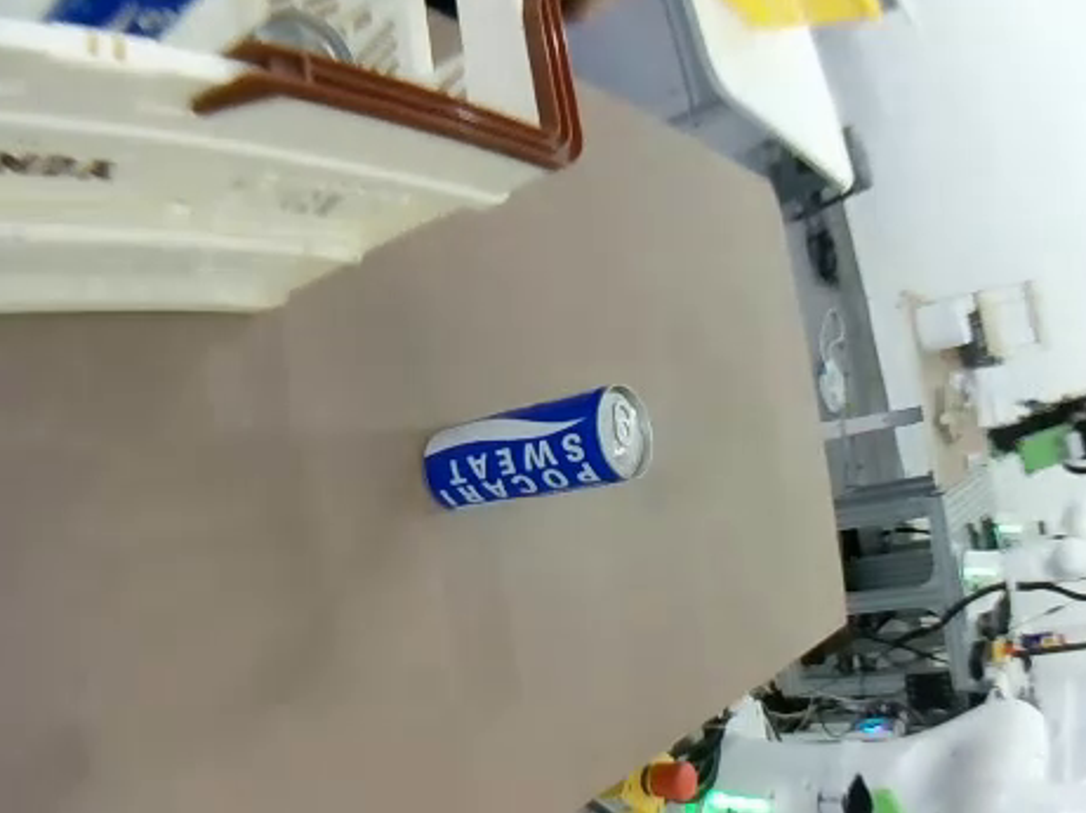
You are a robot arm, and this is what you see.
Can you tell me whether the can or the basket is closer to the camera?
=> the basket
What gripper opening do I need for the can?
=> 4.8 cm
